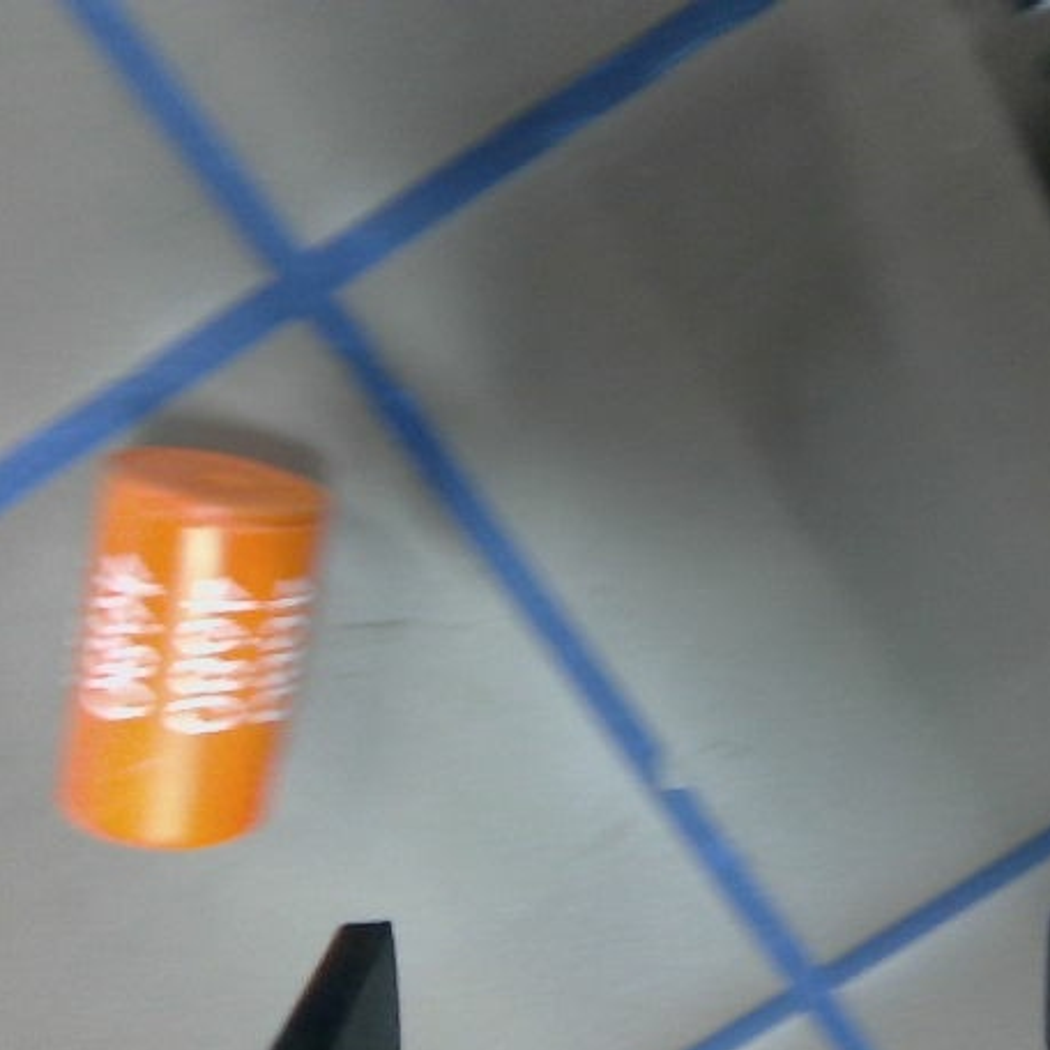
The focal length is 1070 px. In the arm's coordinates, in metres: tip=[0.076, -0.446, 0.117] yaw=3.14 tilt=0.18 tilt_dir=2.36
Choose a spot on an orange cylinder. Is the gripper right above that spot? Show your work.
Orange cylinder: at (201, 586)
Going straight down, the gripper lands at: (618, 662)
Gap right in the image: about -0.093 m
Gap up in the image: about 0.037 m
Image right, in the arm's axes = (cos(yaw), sin(yaw)) = (cos(3.14), sin(3.14)) = (-1.000, 0.002)
Image up, in the arm's axes = (-sin(yaw), cos(yaw)) = (-0.002, -1.000)
Move = gap right * image right + gap up * image up = -0.093 * (-1.000, 0.002) + 0.037 * (-0.002, -1.000) = (0.093, -0.037) m
Goal = tip + move = (0.076, -0.446) + (0.093, -0.037) = (0.169, -0.483) m
Distance to move = sqrt(0.093^2 + (-0.037)^2) = 0.100 m
Lined up (within 0.02 m)? 0.100 >= 0.02, so no
